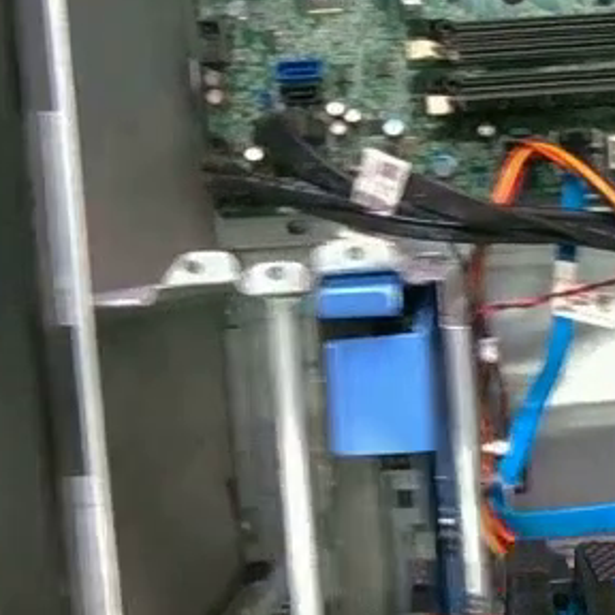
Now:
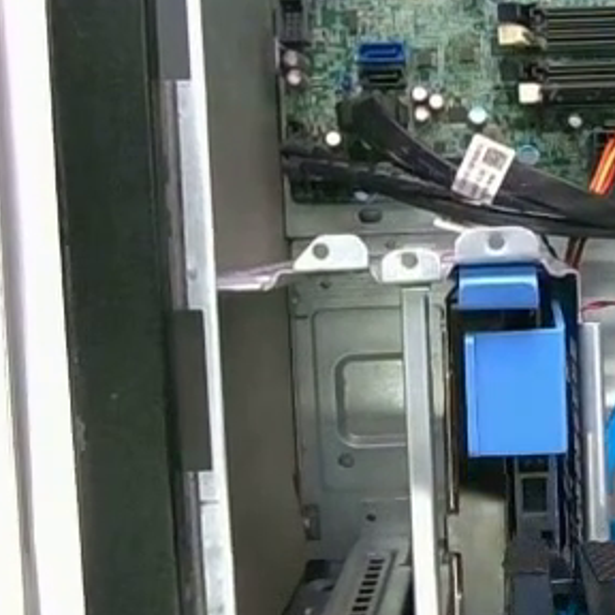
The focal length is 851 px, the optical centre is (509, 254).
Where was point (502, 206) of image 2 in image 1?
[403, 215]
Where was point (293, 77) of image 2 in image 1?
[213, 97]
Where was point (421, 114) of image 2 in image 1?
[339, 128]
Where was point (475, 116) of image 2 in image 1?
[390, 128]
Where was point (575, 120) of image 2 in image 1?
[487, 129]
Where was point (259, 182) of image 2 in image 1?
[178, 198]
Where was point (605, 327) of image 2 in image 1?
[529, 329]
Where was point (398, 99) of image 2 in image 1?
[313, 114]
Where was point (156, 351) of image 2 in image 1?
[29, 365]
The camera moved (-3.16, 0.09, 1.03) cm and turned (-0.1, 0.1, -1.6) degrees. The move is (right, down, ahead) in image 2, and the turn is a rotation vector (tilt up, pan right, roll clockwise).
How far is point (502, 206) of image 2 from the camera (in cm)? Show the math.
Match in image 1: (403, 215)
Lens distortion: small
Without the rotation = (403, 215) rotated by (0.1, -0.1, 1.6) degrees = (403, 211)
Shift in x = 403 − 502 = -99 px
Pixels from centre = 403 − 509 = -106 px
Depth = (focal length × move right − pixels from centre × move ahead) ÷ shift = (851 × (-3.16) − (-106) × 1.03) ÷ (-99) = (-2689.16 − (-109.18)) ÷ (-99) = -2579.98 ÷ (-99) = 26.1 cm
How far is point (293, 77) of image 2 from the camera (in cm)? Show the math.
Match in image 1: (213, 97)
Lens distortion: small
Without the rotation = (213, 97) rotated by (0.1, -0.1, 1.6) degrees = (216, 87)
Shift in x = 216 − 293 = -77 px
Pixels from centre = 216 − 509 = -293 px
Depth = (focal length × move right − pixels from centre × move ahead) ÷ shift = (851 × (-3.16) − (-293) × 1.03) ÷ (-77) = (-2689.16 − (-301.79)) ÷ (-77) = -2387.37 ÷ (-77) = 31.0 cm
